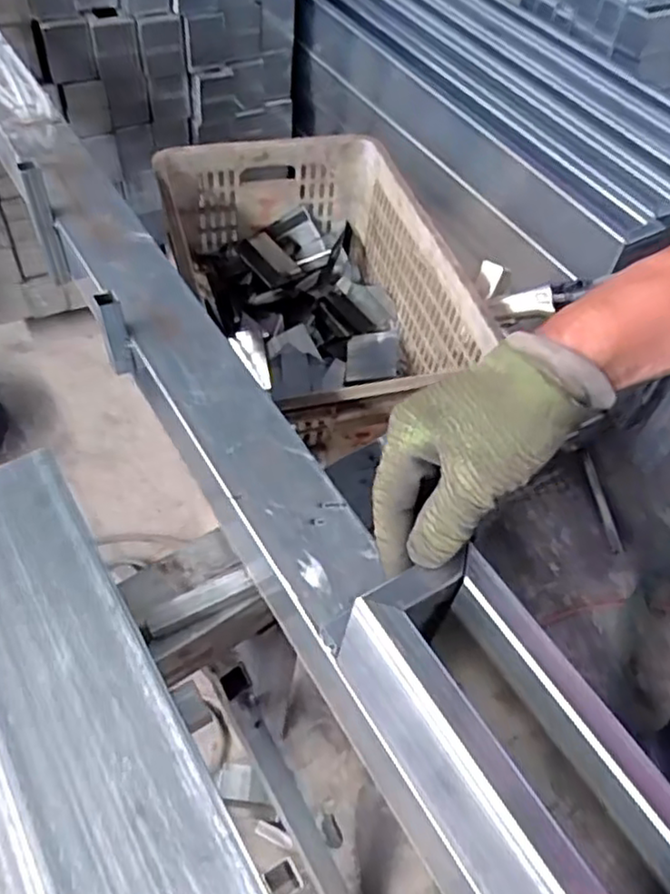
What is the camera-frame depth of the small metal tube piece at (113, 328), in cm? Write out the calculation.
Edge pixels: (102, 292), (126, 374)
True size parallel to the image plane ≈ 7.8 cm
Size in pixels = sqrt((126 - 102)^2 + (374 - 292)^2) = 85 px
Focal length ≈ 680 px
Depth = focal length * true size / size in pixels = 680 * 7.8 / 85 = 62.4 cm
